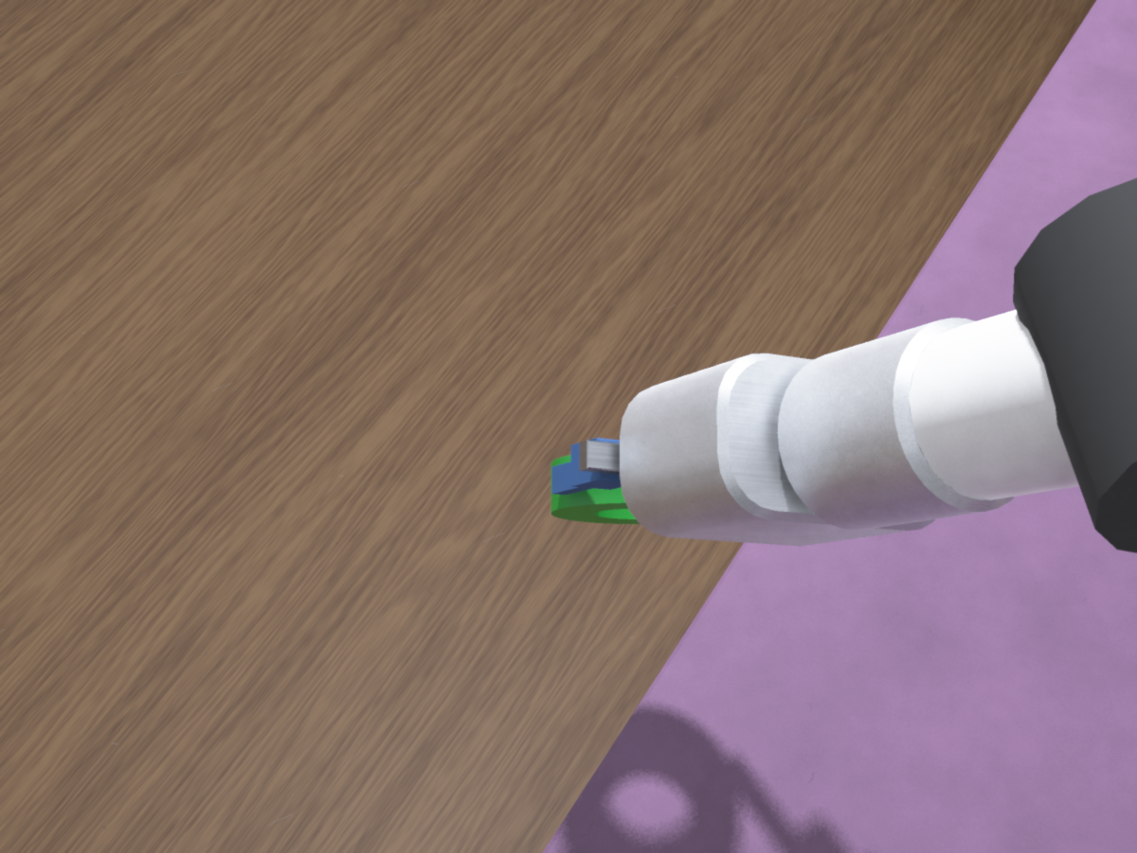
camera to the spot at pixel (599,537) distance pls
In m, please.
1.68 m, roughly.

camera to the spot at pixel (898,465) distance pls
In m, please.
0.44 m, roughly.

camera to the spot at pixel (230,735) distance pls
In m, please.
1.55 m, roughly.

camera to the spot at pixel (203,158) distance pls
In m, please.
1.99 m, roughly.

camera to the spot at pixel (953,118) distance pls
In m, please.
2.04 m, roughly.

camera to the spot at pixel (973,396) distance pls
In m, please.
0.41 m, roughly.

